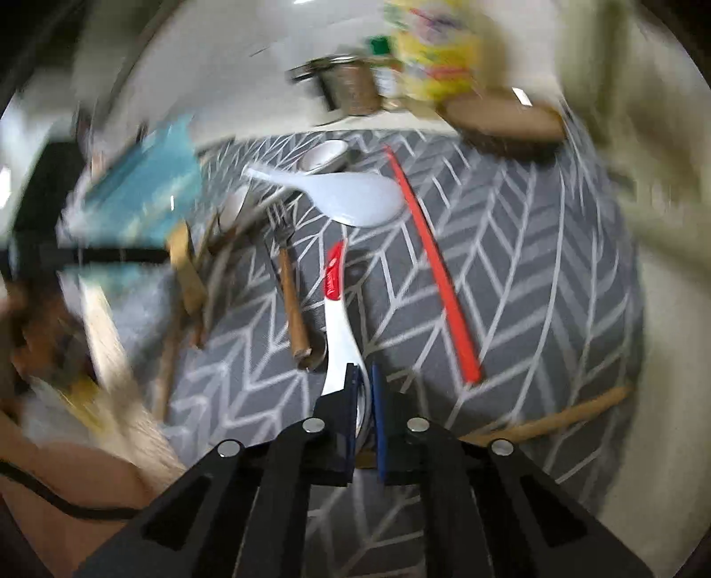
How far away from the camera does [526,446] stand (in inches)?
3.84

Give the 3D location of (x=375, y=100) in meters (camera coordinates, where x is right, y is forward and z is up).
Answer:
(0.017, 0.298, 0.276)

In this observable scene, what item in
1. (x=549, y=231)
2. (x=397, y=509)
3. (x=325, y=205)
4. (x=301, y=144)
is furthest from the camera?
(x=301, y=144)

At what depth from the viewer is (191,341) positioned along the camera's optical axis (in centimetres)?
18.5

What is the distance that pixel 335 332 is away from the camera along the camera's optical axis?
0.14m

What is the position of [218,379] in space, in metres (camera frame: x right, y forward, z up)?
(-0.098, 0.162, -0.052)

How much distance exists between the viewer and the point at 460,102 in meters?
0.22

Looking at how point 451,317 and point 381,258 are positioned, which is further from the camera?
point 381,258

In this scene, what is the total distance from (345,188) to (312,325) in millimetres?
117

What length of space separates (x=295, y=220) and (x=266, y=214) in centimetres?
4.1

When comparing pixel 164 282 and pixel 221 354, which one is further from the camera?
pixel 164 282

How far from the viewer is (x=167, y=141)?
276 millimetres

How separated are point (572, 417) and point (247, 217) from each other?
281 mm

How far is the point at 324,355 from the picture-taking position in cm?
15.0

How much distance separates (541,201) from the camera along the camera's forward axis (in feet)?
0.54

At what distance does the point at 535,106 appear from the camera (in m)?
0.19

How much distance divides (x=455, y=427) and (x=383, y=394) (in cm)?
4.7

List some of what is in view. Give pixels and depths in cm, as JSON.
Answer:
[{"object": "red chopstick", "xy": [438, 274], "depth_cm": 15.5}, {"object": "wooden-handled fork", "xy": [289, 285], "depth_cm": 17.5}]
